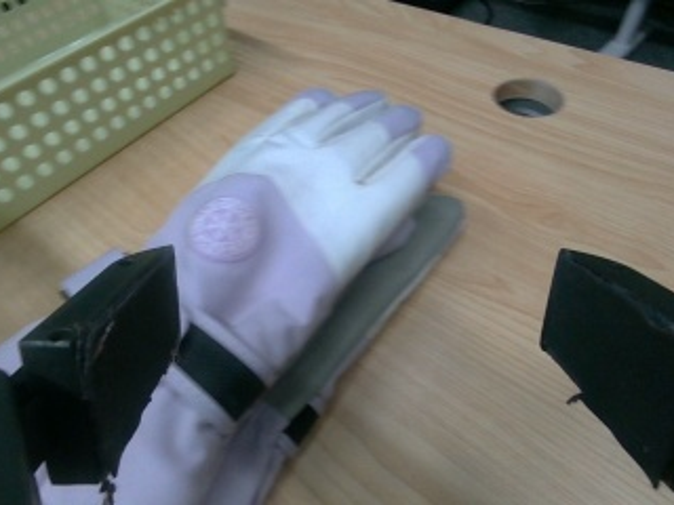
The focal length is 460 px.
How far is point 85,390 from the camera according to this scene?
0.062 metres

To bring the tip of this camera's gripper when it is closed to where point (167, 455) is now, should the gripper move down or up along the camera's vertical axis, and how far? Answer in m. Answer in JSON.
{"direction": "down", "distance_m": 0.060}

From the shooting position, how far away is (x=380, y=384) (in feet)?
0.718

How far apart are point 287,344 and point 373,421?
6.7 cm

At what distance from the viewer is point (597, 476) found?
0.624 ft

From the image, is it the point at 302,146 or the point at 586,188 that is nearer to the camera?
the point at 302,146

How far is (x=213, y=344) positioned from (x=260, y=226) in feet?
0.170

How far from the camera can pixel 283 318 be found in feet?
0.568

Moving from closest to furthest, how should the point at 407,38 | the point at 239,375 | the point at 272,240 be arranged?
1. the point at 239,375
2. the point at 272,240
3. the point at 407,38

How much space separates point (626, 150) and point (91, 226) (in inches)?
13.98

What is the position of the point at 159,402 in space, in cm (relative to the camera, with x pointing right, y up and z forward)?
(-6.0, -5.1, 15.1)

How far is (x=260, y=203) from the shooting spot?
0.623 feet

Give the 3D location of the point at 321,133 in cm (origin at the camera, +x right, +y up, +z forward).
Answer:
(-0.8, 5.7, 22.1)

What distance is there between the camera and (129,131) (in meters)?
0.335

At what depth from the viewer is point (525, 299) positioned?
0.243 metres

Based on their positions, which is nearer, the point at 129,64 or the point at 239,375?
the point at 239,375

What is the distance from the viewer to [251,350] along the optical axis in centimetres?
16.2

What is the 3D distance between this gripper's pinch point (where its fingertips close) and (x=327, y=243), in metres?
0.076

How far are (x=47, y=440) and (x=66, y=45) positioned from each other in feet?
1.663

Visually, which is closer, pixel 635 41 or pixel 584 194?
pixel 584 194

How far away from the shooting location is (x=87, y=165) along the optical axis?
12.61 inches

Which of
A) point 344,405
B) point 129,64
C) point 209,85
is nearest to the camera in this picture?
point 344,405

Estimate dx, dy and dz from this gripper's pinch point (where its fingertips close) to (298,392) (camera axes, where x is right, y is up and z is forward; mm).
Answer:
(-21, -55, 88)

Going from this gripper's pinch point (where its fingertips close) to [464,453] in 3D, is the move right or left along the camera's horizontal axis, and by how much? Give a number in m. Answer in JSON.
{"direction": "right", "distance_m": 0.051}

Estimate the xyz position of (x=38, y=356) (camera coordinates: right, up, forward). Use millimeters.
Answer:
(-40, -14, 60)

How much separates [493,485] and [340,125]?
0.175 metres

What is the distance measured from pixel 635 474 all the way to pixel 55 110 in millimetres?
365
